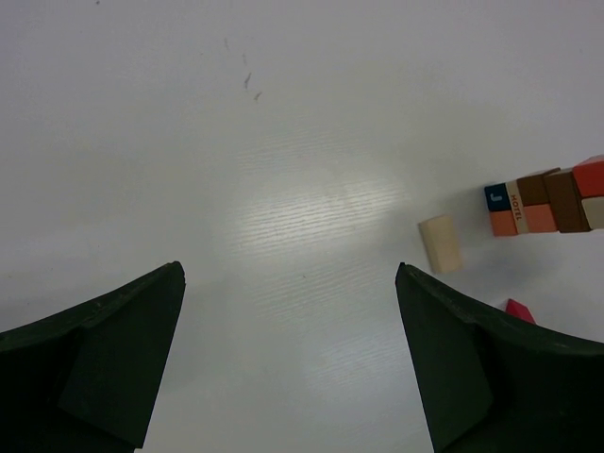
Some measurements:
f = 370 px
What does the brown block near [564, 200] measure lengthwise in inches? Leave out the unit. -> 2.3
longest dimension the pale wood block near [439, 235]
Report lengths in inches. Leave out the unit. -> 2.3
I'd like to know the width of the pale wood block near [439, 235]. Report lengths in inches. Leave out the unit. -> 1.5
